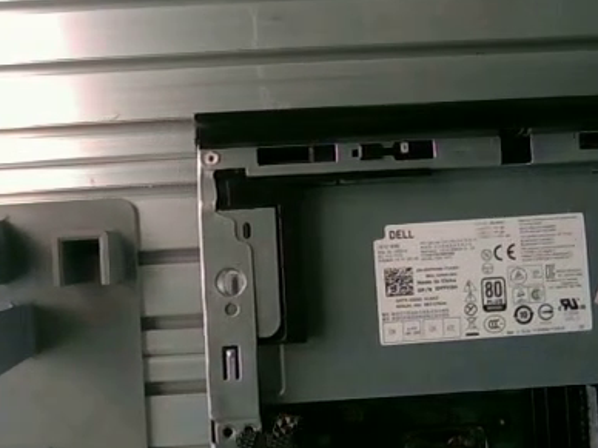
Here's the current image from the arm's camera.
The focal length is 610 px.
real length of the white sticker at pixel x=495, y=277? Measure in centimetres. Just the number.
7.7
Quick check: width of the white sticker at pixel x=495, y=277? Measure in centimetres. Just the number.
4.1
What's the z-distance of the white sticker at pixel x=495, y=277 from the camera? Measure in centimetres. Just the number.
21.6
